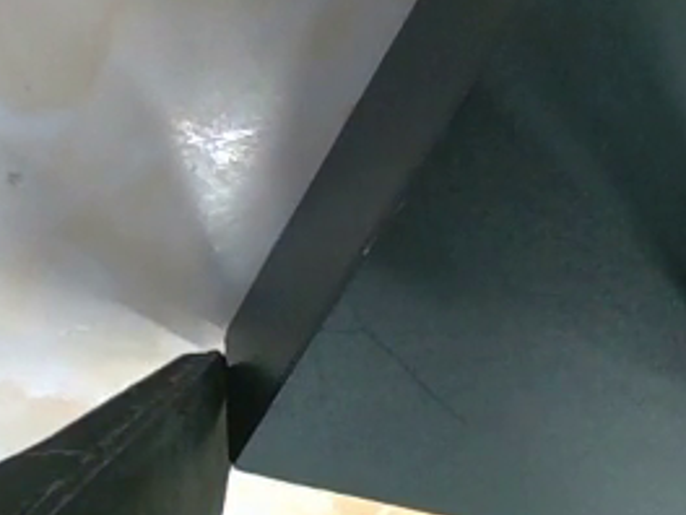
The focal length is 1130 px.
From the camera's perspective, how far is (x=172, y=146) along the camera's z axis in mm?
141

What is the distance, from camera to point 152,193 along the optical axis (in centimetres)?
14.4

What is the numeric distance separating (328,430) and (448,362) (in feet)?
0.056

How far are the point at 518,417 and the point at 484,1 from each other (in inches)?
2.10

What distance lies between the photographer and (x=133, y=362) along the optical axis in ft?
0.529

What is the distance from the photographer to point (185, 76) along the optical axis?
0.135 meters

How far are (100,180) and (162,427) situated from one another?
1.35 inches

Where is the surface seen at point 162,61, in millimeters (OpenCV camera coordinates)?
(-20, -23, 133)

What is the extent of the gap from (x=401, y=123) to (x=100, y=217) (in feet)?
0.141

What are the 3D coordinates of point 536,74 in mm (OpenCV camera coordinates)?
(20, -19, 113)

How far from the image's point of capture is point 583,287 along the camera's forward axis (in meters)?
0.129

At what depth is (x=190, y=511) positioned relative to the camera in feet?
0.444

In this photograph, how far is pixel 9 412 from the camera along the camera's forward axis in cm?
16.4

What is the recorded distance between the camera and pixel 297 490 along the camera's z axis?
182 mm

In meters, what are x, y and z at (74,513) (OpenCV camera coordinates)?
(-0.022, 0.022, 0.100)

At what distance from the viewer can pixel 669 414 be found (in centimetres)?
14.4

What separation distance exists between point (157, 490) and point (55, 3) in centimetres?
5.4
